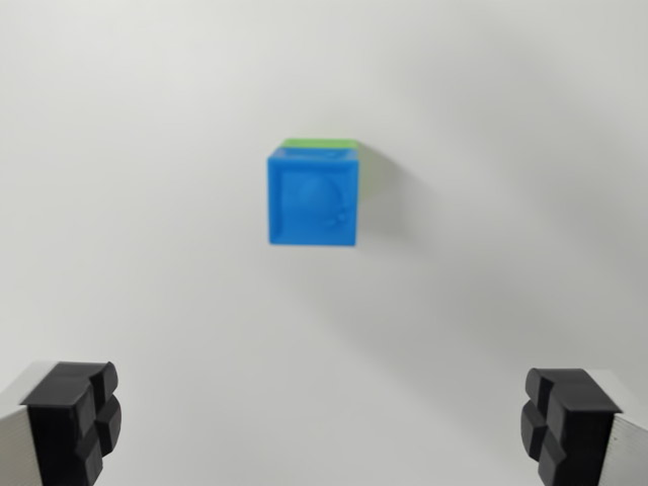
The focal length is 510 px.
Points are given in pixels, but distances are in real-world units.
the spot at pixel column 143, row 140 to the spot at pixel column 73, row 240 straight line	102 millimetres
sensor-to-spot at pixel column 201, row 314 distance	435 millimetres
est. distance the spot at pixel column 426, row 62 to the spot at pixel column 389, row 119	49 millimetres
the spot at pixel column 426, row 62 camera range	380 millimetres
